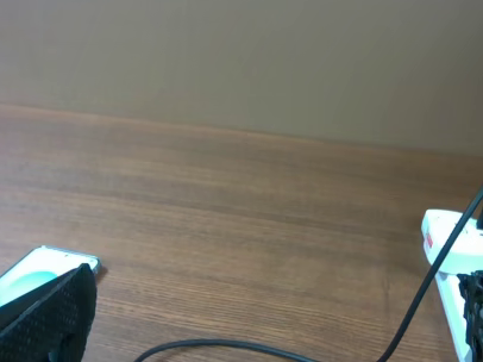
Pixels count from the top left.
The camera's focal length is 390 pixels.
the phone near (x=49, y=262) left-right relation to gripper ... left
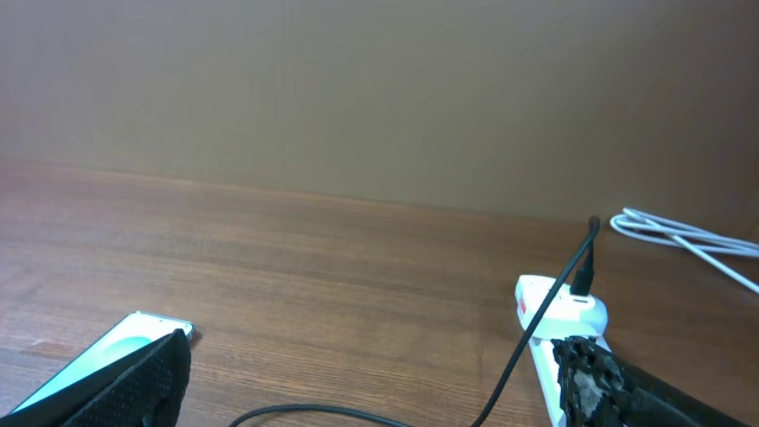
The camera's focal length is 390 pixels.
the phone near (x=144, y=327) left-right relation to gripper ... left
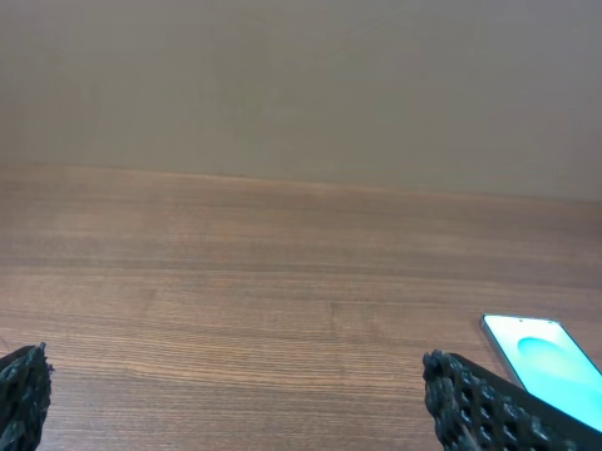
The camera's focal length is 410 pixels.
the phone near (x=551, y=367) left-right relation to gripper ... right
